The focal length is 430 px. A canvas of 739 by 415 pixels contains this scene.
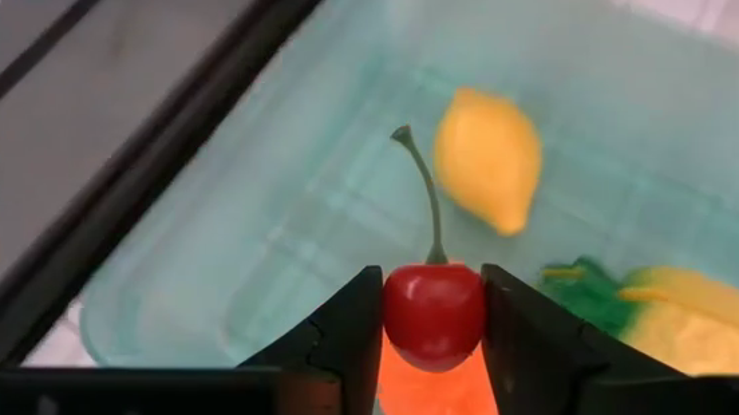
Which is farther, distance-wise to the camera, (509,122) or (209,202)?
(209,202)

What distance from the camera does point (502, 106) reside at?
172mm

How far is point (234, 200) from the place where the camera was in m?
0.21

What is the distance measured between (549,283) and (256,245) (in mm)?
127

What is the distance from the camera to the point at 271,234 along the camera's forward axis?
20.0 cm

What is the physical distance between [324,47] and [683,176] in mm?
188

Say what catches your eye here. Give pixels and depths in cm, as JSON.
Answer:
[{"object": "green stem", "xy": [435, 220], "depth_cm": 19.5}, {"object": "yellow lemon", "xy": [489, 157], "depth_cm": 16.2}]

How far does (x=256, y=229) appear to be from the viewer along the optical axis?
20.1cm

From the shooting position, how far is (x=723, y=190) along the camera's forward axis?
0.19 meters

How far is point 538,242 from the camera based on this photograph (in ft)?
0.62

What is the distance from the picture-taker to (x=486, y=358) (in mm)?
94

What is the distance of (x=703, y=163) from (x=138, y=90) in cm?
28.5

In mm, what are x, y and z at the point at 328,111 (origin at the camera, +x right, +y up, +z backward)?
(-20, 47, -217)

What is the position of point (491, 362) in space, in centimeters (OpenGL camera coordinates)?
(2.6, -3.3, -9.0)

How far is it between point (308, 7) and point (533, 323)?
0.22 meters

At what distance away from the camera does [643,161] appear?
7.77 inches

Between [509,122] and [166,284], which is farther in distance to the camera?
[166,284]

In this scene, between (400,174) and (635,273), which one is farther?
(400,174)
